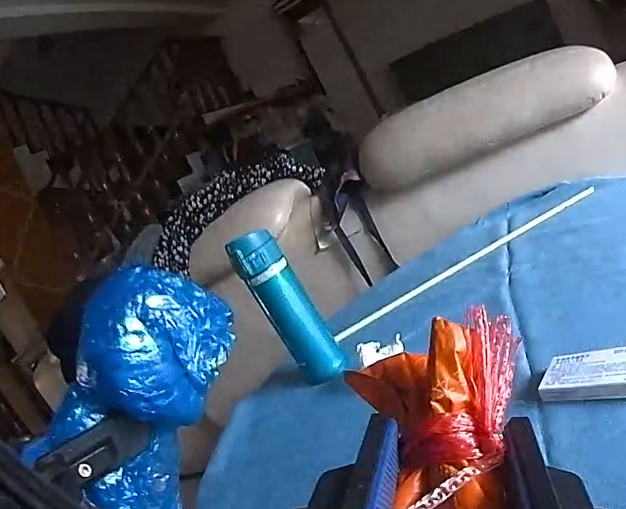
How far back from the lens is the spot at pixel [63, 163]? 427.7 centimeters from the camera.
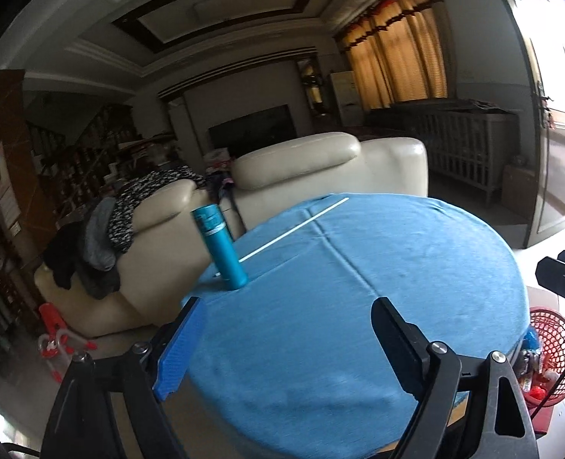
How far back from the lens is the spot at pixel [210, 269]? 70.0 centimeters from the camera.
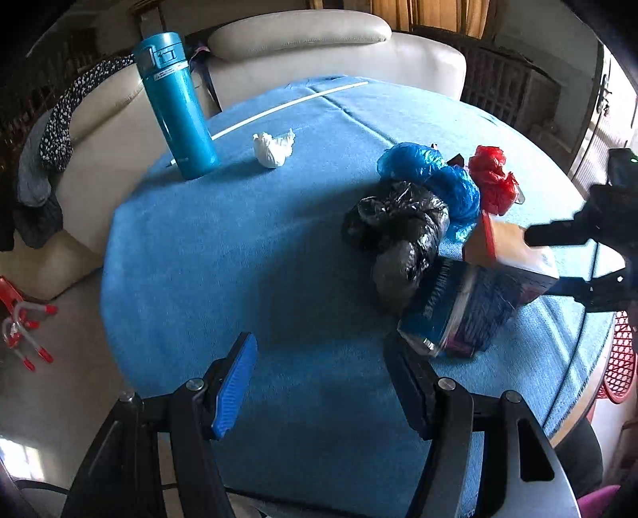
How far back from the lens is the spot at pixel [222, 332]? 19.7 centimeters from the camera.
